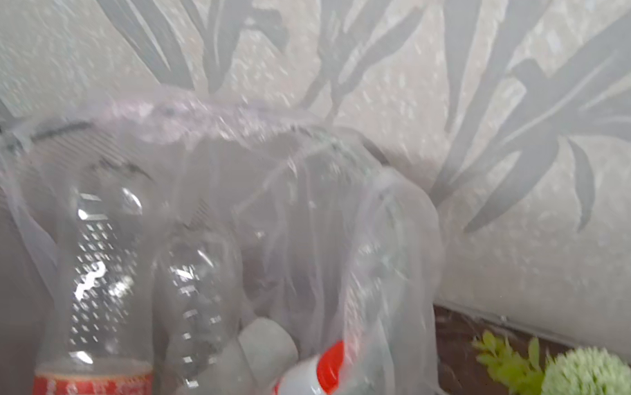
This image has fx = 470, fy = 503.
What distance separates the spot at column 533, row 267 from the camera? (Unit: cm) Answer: Its depth is about 48.9 cm.
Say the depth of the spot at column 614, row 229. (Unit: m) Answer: Around 0.427 m.
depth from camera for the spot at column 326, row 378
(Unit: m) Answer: 0.267 m from the camera.
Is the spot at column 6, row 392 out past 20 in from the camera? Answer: No.
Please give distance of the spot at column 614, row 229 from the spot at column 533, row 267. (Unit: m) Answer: About 0.093 m.
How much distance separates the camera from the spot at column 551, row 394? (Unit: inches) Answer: The spot at column 551, row 394 sits about 11.5 in away.
